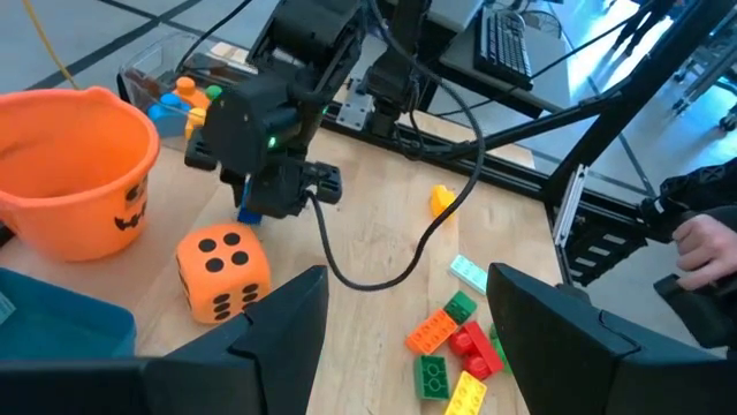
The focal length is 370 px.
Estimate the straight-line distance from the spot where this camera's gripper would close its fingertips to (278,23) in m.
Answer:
0.289

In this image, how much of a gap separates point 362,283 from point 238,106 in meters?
0.289

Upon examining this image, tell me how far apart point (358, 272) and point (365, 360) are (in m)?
0.119

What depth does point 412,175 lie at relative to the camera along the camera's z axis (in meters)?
0.681

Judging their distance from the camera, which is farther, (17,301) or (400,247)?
(400,247)

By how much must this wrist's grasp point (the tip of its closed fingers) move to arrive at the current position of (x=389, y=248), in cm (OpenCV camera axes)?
(1.7, 3.6, 44.1)

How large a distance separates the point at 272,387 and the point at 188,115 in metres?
0.564

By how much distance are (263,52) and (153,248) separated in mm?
277

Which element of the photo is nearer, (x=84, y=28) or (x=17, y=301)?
(x=17, y=301)

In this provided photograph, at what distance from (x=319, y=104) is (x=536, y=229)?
505 millimetres

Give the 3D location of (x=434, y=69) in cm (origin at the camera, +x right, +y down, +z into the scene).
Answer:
(15.9, -35.6, 93.6)

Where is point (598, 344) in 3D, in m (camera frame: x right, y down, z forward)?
(0.037, 0.022, 0.061)

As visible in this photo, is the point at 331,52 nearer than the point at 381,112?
Yes

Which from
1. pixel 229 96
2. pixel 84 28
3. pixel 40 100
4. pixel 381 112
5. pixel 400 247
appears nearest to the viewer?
pixel 229 96

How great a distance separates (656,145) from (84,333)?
13.306 feet

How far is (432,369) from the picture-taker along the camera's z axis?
16.73 inches

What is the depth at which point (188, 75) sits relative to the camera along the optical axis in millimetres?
666

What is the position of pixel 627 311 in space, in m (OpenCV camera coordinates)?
(1.238, 0.487, 1.787)

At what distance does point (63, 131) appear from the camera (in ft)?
1.343

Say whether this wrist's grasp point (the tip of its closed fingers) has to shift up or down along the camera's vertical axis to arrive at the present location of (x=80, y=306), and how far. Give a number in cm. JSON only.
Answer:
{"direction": "down", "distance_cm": 6.8}

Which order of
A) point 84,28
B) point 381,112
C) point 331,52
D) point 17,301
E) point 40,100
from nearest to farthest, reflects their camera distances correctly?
point 331,52 → point 17,301 → point 40,100 → point 381,112 → point 84,28

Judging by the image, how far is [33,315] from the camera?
360mm

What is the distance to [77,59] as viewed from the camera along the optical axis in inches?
74.85

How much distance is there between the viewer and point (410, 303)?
0.496 metres

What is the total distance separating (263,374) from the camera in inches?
2.37

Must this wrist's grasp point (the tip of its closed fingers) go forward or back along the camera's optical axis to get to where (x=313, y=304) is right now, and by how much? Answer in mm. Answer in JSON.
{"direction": "back", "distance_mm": 23}

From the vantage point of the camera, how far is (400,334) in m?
0.462
